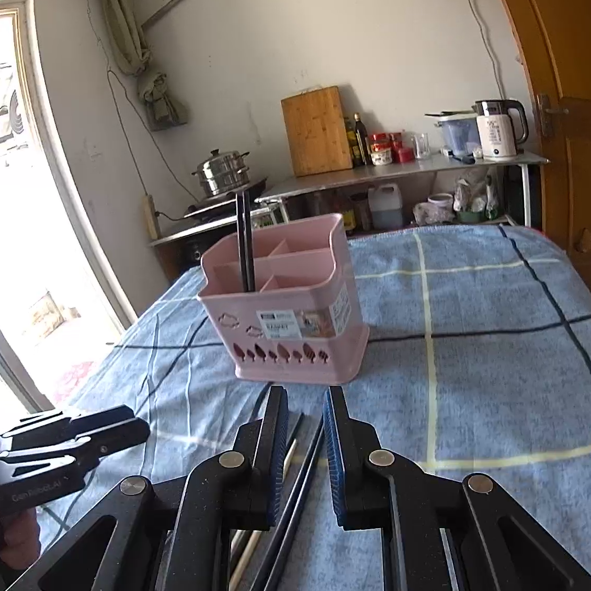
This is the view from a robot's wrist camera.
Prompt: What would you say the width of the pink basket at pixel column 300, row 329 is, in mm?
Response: 148 mm

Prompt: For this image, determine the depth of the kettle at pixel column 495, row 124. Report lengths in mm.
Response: 839 mm

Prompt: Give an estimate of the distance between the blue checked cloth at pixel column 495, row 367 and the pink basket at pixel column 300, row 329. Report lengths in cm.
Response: 18.4 cm

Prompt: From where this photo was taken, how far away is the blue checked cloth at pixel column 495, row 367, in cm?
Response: 25.4 cm

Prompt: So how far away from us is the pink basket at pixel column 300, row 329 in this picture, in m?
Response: 0.289 m

